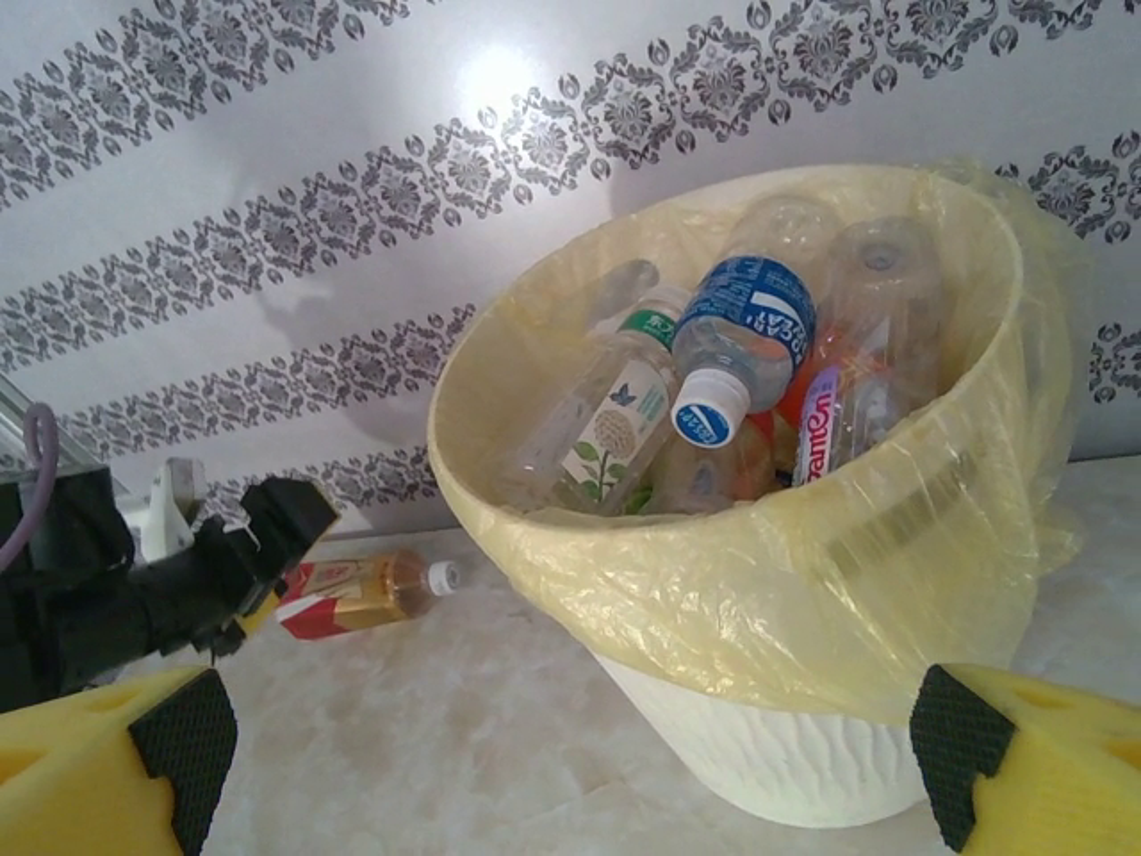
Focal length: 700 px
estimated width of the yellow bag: 10.1 inches.
